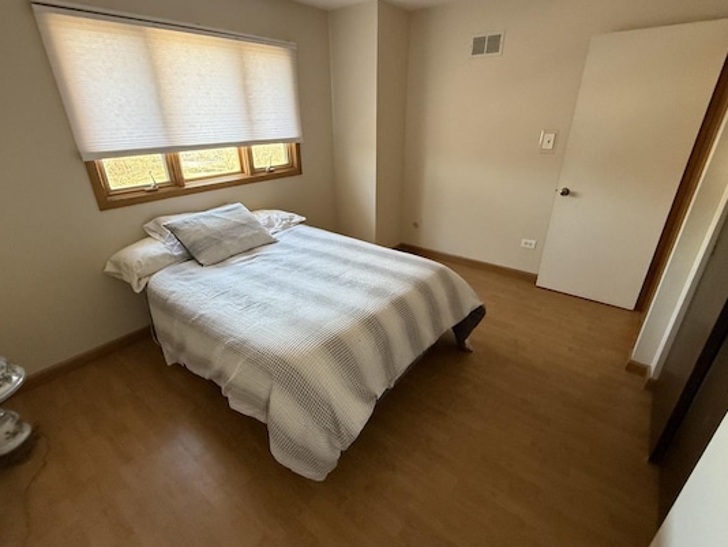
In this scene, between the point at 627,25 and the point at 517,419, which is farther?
the point at 627,25

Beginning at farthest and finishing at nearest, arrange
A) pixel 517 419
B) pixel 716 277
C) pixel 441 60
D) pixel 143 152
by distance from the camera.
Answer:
pixel 441 60, pixel 143 152, pixel 517 419, pixel 716 277

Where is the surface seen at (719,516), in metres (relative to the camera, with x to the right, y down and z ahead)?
(0.78, 0.54, 0.78)

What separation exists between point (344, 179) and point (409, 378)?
2.20 metres

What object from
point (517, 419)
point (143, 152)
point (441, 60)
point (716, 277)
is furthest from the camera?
point (441, 60)

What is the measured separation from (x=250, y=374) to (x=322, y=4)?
3.00 metres

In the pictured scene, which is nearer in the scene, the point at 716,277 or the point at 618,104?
the point at 716,277

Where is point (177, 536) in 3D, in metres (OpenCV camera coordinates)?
(-0.70, 0.98, 1.26)

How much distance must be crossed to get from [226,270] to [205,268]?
16 centimetres

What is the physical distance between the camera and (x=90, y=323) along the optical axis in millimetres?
2131

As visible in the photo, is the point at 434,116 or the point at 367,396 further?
the point at 434,116

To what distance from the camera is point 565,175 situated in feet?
8.81

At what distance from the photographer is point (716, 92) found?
6.95 feet

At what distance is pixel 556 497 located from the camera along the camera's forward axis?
4.62 feet

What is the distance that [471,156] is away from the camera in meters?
3.17

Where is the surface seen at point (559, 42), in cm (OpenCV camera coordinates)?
(142, -168, 251)

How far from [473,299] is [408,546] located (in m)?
1.32

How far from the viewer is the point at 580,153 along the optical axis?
2577 mm

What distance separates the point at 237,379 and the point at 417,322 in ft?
2.96

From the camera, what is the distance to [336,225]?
3743mm

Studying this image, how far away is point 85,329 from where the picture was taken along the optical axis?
6.94ft

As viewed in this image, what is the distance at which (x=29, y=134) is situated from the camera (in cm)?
171

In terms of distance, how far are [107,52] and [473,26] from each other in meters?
2.61
